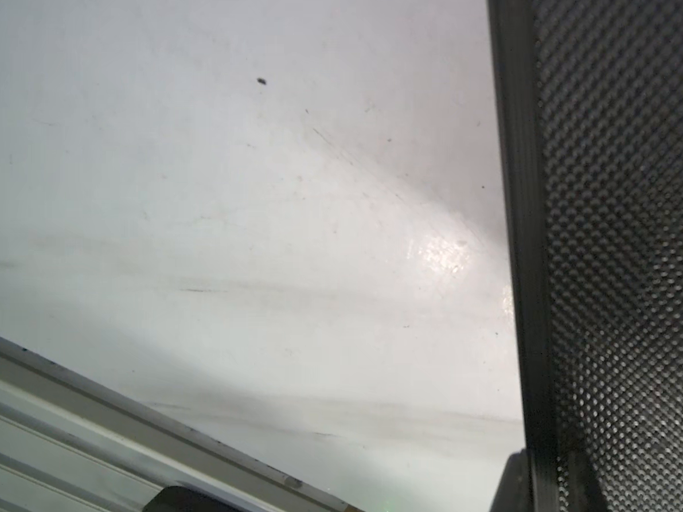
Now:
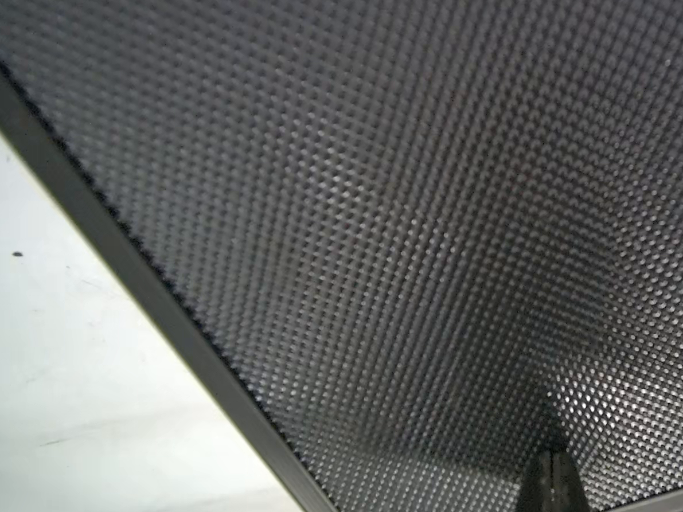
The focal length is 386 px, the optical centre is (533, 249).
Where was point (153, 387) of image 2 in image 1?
[331, 264]
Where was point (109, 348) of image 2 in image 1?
[307, 208]
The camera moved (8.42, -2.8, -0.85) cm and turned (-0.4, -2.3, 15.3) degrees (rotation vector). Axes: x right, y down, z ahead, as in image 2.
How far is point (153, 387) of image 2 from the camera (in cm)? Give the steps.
Same point in image 1: (331, 264)
Lens distortion: small, but non-square pixels can throw off triangulation
Estimated depth ≈ 14.8 cm
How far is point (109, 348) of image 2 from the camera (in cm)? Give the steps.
Same point in image 1: (307, 208)
Lens distortion: small
Corrected for the turn = (307, 208) rotated by (0.4, 2.3, -15.3) degrees = (324, 264)
Shift in x = 324 - 109 = 215 px
Pixels from centre = 324 - 533 = -209 px
Depth = (focal length · move right - pixels from centre · move ahead) / shift = (386 · 8.42 - (-209) · (-0.85)) / 215 = (3250.12 - 177.65) / 215 = 3072.47 / 215 = 14.3 cm
